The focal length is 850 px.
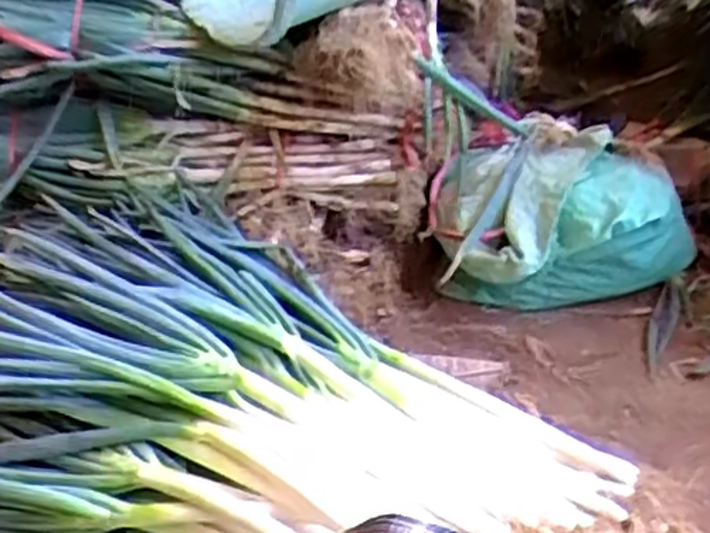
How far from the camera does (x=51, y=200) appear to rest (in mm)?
1289

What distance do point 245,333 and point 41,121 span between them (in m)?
0.563

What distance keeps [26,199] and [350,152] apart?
511 mm

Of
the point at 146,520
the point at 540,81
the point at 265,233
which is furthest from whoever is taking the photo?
the point at 540,81

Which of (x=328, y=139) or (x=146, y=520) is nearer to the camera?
(x=146, y=520)

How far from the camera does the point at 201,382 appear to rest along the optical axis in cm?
93.1

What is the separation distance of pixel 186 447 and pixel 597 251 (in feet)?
2.412

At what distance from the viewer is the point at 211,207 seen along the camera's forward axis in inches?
52.15

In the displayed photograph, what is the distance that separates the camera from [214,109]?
1318mm

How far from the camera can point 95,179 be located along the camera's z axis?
50.85 inches

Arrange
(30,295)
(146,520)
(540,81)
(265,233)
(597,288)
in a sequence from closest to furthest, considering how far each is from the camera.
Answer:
1. (146,520)
2. (30,295)
3. (265,233)
4. (597,288)
5. (540,81)

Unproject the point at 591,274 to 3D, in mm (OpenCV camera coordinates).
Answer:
(383, 13, 1377)

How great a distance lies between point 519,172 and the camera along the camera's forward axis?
1.401 metres

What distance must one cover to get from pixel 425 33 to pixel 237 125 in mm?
372

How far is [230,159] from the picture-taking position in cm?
134.6

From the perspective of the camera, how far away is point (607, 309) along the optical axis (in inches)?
56.21

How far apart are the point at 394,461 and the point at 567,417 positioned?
377 mm

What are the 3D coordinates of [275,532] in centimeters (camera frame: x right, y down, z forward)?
(-8.0, 26.9, 85.3)

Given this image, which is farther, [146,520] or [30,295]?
[30,295]

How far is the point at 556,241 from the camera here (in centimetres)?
131.1

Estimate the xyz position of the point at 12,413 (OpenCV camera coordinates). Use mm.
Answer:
(-380, 163, 928)

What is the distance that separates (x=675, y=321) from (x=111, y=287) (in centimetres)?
89.6

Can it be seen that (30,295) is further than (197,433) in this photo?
Yes
